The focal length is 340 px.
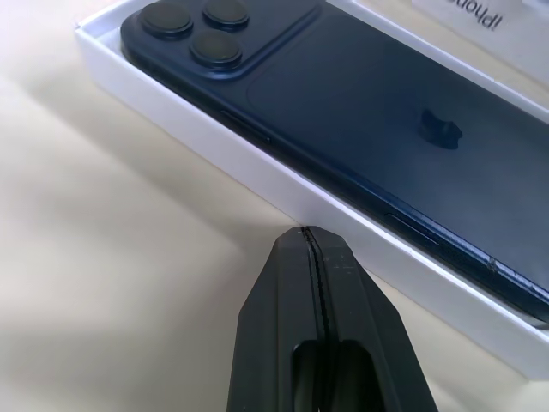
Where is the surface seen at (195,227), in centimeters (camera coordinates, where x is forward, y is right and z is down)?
(9.9, -2.3, 0.6)

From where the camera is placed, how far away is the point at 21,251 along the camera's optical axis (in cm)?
8.7

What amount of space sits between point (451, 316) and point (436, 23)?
0.15 metres

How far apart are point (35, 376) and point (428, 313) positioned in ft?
0.33

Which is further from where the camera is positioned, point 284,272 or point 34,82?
point 34,82

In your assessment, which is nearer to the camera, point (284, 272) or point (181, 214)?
point (284, 272)

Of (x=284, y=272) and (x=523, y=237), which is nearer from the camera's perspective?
(x=284, y=272)

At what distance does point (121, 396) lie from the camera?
0.250ft

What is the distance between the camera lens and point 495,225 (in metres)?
0.09

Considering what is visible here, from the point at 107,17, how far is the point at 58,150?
0.04m

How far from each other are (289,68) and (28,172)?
3.24 inches

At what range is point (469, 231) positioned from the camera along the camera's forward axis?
87mm

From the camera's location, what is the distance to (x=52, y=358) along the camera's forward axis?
0.255 feet

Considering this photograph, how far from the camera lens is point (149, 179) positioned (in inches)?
4.04

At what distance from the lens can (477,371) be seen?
95 millimetres

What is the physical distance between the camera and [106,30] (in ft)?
0.34

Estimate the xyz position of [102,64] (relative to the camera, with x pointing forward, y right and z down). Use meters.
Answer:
(0.101, -0.052, -0.043)
